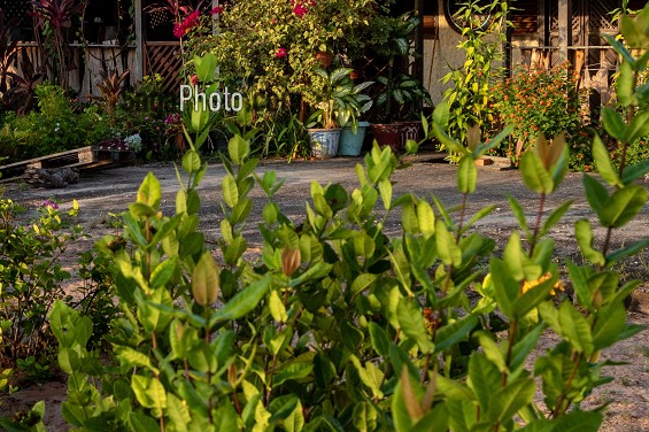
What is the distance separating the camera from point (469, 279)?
2.18 meters

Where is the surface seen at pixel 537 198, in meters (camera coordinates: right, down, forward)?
(1.73, -0.16, 10.82)

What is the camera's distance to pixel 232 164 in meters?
2.86

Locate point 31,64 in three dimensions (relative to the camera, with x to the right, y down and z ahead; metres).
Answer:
(-3.86, -1.98, 16.76)

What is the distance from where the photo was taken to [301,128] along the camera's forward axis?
14128mm

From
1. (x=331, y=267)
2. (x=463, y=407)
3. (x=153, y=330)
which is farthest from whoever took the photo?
(x=331, y=267)

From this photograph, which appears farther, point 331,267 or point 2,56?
point 2,56

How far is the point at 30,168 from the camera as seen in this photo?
12838 mm

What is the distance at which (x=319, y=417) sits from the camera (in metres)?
2.13

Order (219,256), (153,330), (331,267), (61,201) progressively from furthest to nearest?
(61,201) > (219,256) > (331,267) > (153,330)

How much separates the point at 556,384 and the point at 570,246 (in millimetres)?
7023

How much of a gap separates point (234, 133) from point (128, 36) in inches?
588

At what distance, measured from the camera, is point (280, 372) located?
86.0 inches

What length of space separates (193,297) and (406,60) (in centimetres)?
1342

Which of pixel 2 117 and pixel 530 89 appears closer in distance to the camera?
pixel 530 89

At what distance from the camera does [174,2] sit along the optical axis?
48.6 feet

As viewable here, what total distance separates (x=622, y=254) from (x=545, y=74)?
1109 centimetres

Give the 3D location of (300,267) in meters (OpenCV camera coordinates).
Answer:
(-0.04, 0.09, 2.31)

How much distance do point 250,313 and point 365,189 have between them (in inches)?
14.4

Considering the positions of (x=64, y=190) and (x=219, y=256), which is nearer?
(x=219, y=256)

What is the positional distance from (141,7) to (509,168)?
531 centimetres

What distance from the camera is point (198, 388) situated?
178 cm

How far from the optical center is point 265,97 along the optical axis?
14.2m
